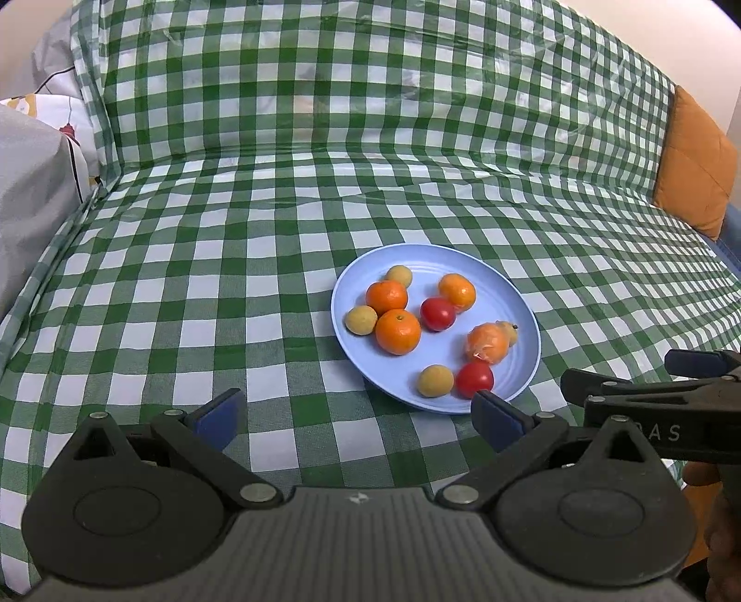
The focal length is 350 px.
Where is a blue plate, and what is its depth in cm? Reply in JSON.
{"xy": [394, 375], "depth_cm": 28.0}
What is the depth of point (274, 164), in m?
0.50
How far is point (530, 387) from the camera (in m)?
0.29
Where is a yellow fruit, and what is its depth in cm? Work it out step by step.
Position in the image: (436, 379)
Opposite edges: (435, 364), (435, 397)
Apparent size = 397 - 364 = 33 px
Actual size ≈ 2.6 cm
Depth = focal length * actual size / apparent size = 350 * 2.6 / 33 = 27.6 cm
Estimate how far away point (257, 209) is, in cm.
41.8
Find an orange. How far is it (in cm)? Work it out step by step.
Position in the image: (397, 329)
Opposite edges: (378, 320), (417, 343)
Apparent size = sqrt((417 - 378)^2 + (343 - 320)^2) = 45 px
Actual size ≈ 3.8 cm
Depth = focal length * actual size / apparent size = 350 * 3.8 / 45 = 29.6 cm
